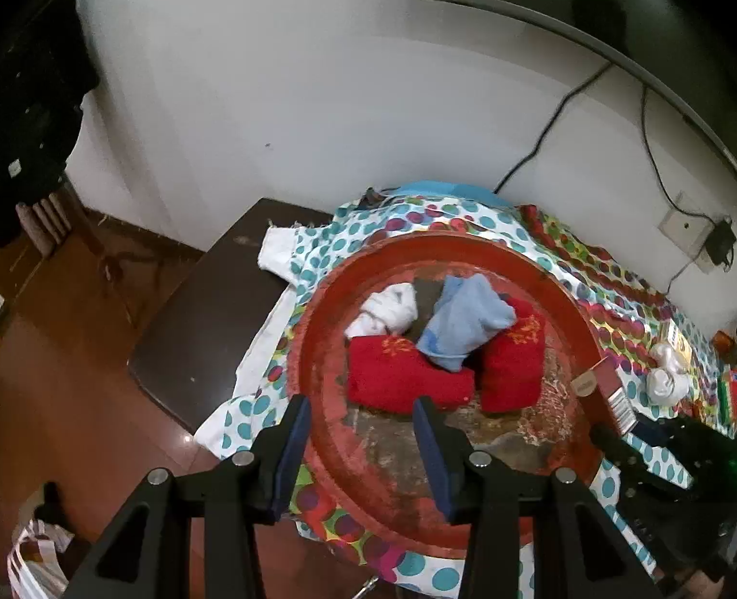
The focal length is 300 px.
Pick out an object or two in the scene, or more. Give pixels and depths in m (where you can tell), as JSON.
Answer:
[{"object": "dark red box", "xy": [612, 387]}, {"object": "round tray", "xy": [571, 453], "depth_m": 0.218}, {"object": "blue sock", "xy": [463, 322], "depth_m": 0.218}, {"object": "white sock", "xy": [390, 310], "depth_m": 0.262}, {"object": "polka-dot cloth", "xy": [251, 414]}]

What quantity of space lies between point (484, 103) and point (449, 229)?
7.96 inches

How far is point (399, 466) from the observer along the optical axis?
0.218 m

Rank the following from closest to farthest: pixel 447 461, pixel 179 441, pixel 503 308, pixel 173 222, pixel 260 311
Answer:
pixel 447 461
pixel 503 308
pixel 260 311
pixel 179 441
pixel 173 222

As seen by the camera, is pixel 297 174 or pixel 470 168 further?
pixel 297 174

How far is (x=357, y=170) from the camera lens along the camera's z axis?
1.681ft

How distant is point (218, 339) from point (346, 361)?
0.276 metres

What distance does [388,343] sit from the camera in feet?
0.765

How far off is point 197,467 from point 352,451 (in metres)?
0.761

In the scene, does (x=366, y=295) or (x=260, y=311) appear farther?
(x=260, y=311)

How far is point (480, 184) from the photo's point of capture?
16.93 inches

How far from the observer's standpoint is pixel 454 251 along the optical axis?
34.5cm

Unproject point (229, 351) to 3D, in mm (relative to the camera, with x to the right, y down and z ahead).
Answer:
(-220, 79, 425)

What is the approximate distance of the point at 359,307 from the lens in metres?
0.306

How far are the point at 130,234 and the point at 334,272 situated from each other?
159.1 cm

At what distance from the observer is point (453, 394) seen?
0.203 meters

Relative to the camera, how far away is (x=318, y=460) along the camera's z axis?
0.606 ft

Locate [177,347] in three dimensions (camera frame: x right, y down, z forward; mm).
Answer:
(-324, 76, 421)
